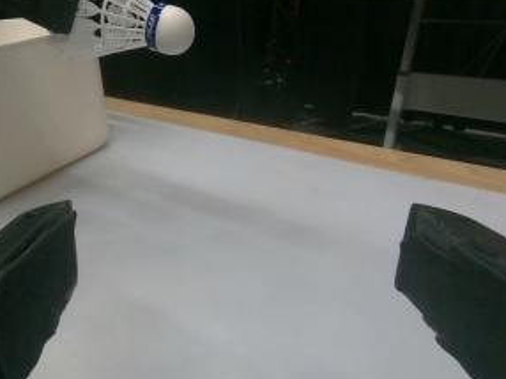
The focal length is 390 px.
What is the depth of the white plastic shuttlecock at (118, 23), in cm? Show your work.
Physical size: about 6.6 cm
Edges: (75, 23), (191, 23)
Size in the image = 191 - 75 = 116 px
Distance from the camera = focal length * physical size / size in the image = 390 * 6.6 / 116 = 22.2 cm
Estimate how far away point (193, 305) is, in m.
0.267
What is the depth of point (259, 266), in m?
0.296
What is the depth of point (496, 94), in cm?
144.3
